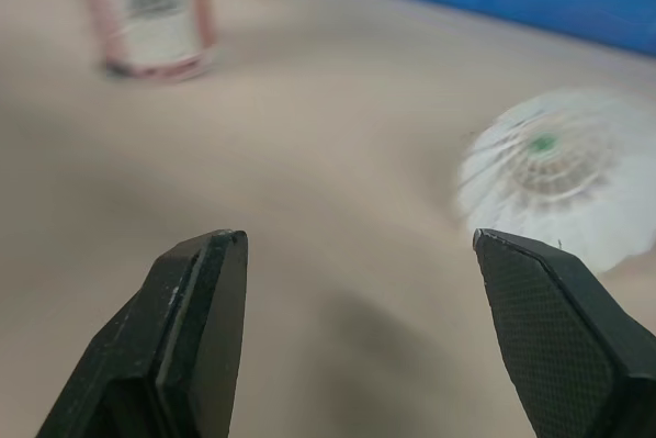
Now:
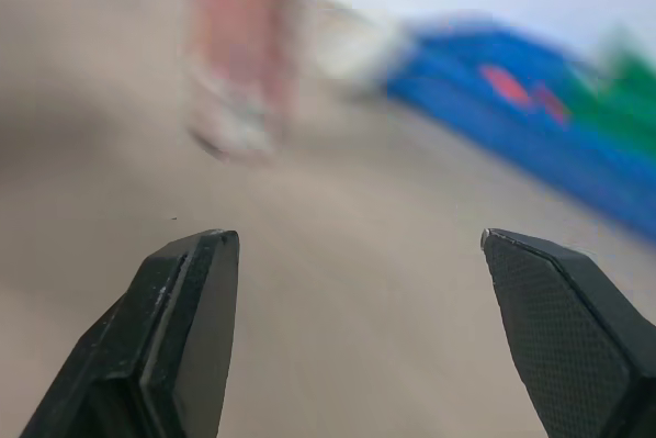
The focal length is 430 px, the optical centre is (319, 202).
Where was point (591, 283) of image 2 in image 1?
on the gripper
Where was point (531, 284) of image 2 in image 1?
on the gripper
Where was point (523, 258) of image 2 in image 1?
on the gripper
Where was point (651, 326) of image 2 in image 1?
on the gripper
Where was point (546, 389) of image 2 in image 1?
on the gripper
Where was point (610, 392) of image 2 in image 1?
on the gripper
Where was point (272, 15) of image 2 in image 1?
out of view
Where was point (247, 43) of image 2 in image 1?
out of view
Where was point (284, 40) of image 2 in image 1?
out of view
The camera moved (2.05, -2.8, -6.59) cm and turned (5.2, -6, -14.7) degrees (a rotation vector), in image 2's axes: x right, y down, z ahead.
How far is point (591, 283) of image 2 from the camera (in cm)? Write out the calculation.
Same point in image 1: it moves with the camera, so can't triangulate
Depth by eye: about 6.9 cm
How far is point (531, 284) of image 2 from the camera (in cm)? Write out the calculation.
Same point in image 1: it moves with the camera, so can't triangulate
Depth by eye: about 8.1 cm
